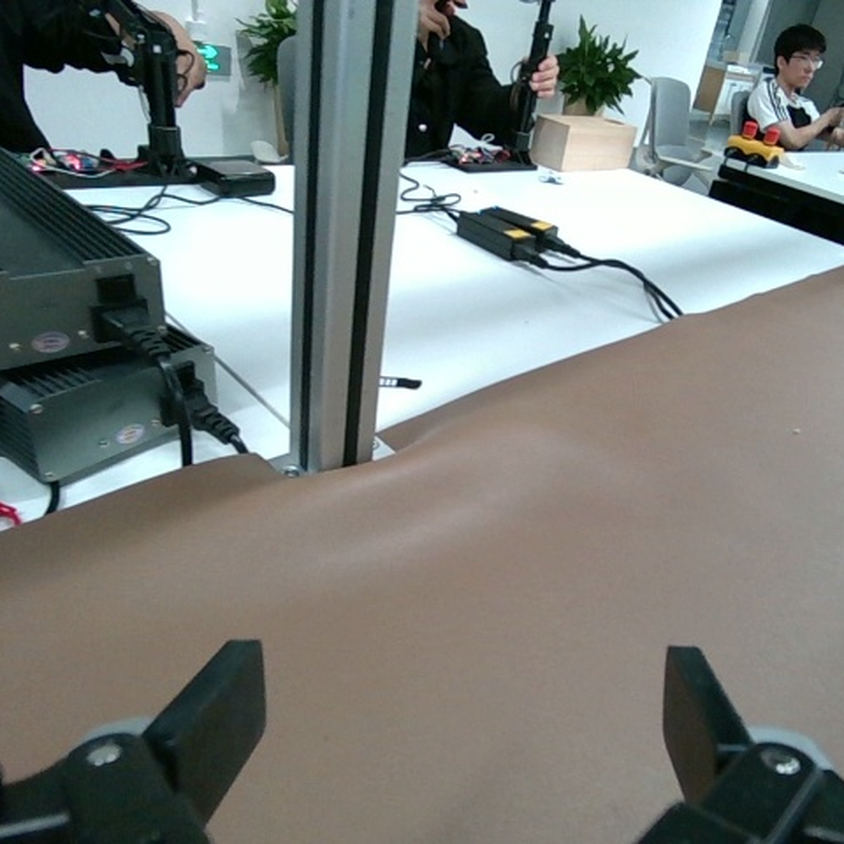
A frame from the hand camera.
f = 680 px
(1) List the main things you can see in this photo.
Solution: Gripper fingers, brown covering, metal post, power boxes, cables, white table, plants, chairs, people
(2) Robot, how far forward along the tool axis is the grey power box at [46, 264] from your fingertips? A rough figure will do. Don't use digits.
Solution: two hundred twenty millimetres
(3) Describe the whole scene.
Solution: A black gripper's two fingers reach in over a smooth brown covering, with a white table beyond it. A metal post stands near the middle, with finned grey boxes on the left and black adapters and cables on the table. In the background, people in dark clothes hold black arm-like devices, and someone in glasses sits at another table on the right.
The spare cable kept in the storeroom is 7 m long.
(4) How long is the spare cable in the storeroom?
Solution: The spare cable in the storeroom is 7 m long.
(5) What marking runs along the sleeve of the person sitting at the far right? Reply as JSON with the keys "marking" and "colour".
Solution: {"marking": "stripes", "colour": "black"}
